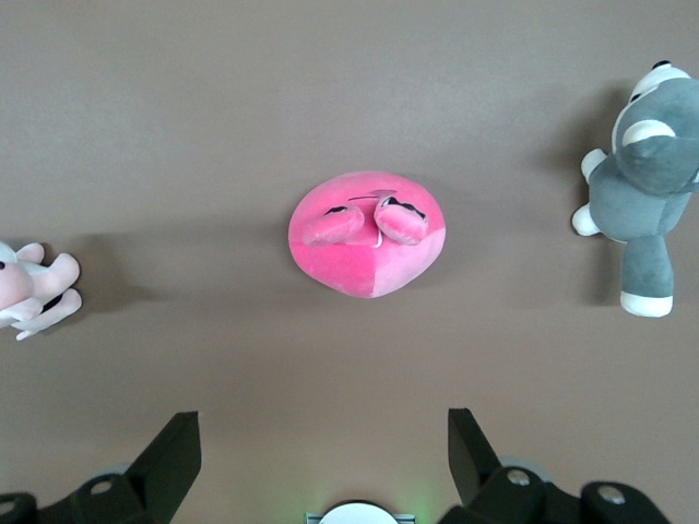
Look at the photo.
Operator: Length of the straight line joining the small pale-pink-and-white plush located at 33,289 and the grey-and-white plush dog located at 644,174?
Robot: They're about 0.735 m apart.
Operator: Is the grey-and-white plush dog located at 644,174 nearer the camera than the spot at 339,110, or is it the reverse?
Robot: The grey-and-white plush dog located at 644,174 sits closer.
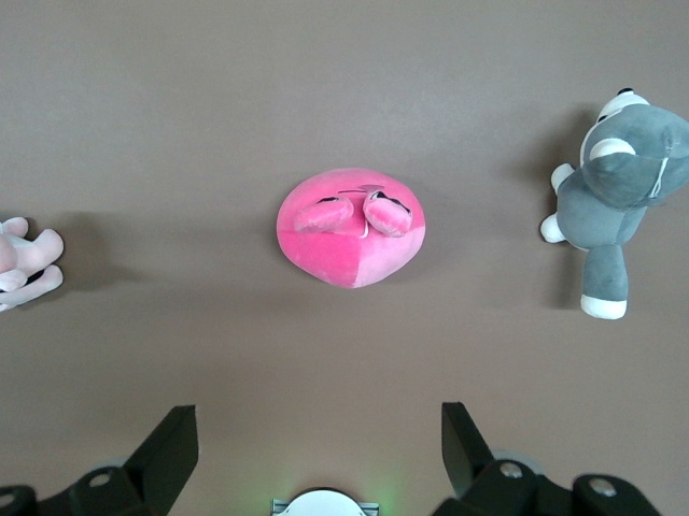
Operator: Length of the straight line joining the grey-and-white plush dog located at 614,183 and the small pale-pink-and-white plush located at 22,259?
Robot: They're about 0.741 m apart.
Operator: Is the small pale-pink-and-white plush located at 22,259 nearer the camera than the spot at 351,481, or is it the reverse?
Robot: The small pale-pink-and-white plush located at 22,259 sits closer.
